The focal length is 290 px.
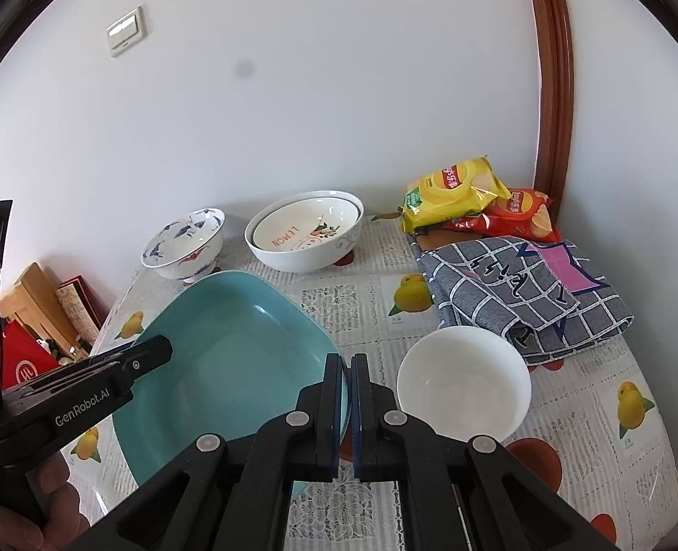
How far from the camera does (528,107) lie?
1.396 ft

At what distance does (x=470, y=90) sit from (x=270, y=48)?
0.38 meters

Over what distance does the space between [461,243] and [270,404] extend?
0.33 m

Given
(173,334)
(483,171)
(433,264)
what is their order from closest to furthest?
(173,334) < (433,264) < (483,171)

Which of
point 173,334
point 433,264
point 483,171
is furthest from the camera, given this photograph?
point 483,171

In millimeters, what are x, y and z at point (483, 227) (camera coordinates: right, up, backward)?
(236, 81, -424)

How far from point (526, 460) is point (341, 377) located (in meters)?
0.22

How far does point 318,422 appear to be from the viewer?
7.4 centimetres

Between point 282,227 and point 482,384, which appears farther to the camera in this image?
point 282,227

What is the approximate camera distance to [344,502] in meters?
0.20

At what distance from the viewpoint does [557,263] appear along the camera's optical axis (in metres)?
0.32

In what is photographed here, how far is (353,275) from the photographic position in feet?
1.38

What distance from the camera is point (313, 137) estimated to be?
1.589ft

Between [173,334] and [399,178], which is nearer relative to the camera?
[173,334]

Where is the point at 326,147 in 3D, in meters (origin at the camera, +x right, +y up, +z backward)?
(-0.024, 0.240, -0.498)

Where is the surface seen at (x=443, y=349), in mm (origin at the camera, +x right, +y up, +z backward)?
(101, -71, -257)

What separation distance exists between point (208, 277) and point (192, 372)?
0.207ft

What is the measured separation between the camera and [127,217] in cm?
54.2

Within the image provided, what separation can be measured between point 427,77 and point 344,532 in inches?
25.64

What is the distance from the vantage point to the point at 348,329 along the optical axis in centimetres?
35.4

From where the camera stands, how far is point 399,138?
0.49m

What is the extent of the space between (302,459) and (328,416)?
0.02m

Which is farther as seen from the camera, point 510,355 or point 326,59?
point 326,59
